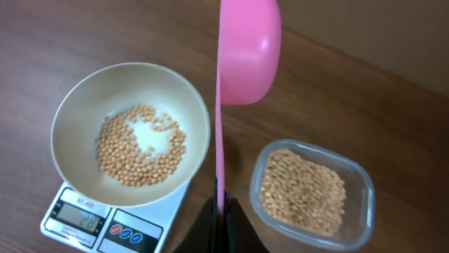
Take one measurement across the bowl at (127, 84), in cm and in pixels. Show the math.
True span ≈ 16.6 cm
Edges: (50, 134), (209, 134)
Apparent span = 209 - 50 = 159 px
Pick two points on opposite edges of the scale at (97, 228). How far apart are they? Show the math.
True span ≈ 16.3 cm
Edges: (44, 217), (174, 218)
Apparent span = √((174 - 44)² + (218 - 217)²) = 130 px
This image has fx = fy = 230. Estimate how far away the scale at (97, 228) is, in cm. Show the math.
Distance = focal length × true span / apparent span = 230 × 16.3 / 130 = 28.8 cm
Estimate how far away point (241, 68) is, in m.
0.111
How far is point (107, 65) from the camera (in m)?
0.384
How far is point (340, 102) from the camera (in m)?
0.429
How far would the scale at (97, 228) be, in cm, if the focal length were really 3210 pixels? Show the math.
Distance = focal length × true span / apparent span = 3210 × 16.3 / 130 = 402.5 cm
